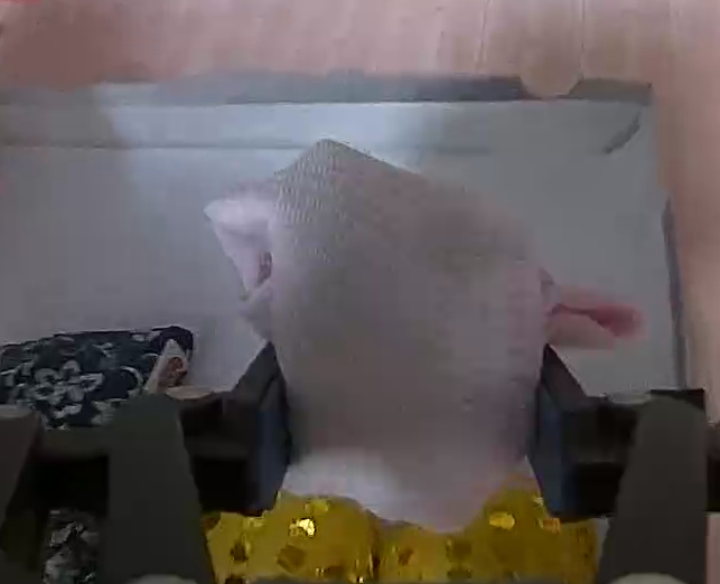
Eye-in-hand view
Please determine how far apart the point at (2,26) and the point at (615,158) are. In inches, please. A rough figure will do.
Answer:
13
What's the z-distance of the pale pink knitted soft toy at (405,305) from the camera in inches? A rough figure will do.
Answer:
5
If you measured from the camera, would the point at (171,104) or the point at (399,373) be closer?
Answer:
point at (399,373)
Looking at this photo, what's the depth of the point at (473,49) in inches? A rough figure will do.
Answer:
14
Compare the point at (15,451) with the point at (615,158): which one is closer to the camera?
Answer:
point at (15,451)
Tell me the distance between the camera and the point at (175,182). In inches, please. A rough figure will do.
Answer:
12
